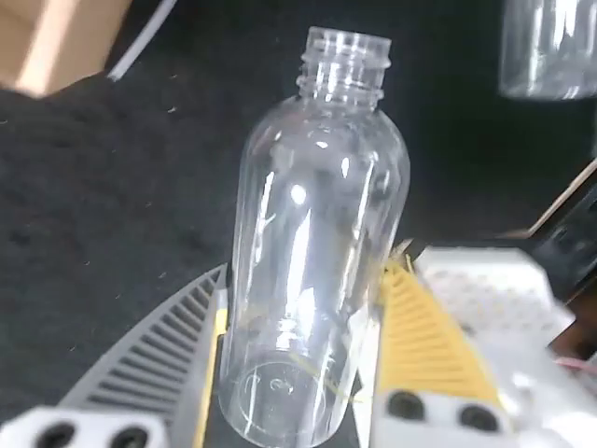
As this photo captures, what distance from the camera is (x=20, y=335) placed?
250 mm

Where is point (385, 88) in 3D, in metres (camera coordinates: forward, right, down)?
(0.191, 0.044, -0.059)

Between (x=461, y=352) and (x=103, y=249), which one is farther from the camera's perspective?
(x=103, y=249)

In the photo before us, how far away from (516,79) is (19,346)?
0.299 m

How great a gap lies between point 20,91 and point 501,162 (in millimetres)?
227

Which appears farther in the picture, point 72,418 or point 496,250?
point 496,250

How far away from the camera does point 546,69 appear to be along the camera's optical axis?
0.172 m

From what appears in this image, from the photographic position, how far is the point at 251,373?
5.37 inches

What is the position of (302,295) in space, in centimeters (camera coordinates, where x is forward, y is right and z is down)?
(12.7, 0.4, 2.3)

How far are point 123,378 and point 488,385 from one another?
8.4 cm

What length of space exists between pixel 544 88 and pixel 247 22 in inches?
4.98

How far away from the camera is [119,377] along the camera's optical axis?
97mm

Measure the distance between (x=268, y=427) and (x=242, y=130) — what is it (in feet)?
0.414

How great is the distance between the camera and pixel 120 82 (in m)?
0.194

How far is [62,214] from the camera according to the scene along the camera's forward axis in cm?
22.0

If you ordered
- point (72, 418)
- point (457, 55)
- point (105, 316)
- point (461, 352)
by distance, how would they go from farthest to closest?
point (105, 316)
point (457, 55)
point (461, 352)
point (72, 418)

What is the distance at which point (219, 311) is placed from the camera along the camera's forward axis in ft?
0.421

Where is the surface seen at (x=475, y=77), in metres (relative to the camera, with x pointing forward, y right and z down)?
(0.187, 0.082, -0.062)

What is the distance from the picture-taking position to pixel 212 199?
21.3 cm

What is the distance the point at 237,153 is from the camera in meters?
0.204

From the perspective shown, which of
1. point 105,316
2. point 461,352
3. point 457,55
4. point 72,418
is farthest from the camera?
point 105,316

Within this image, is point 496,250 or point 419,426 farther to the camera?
point 496,250
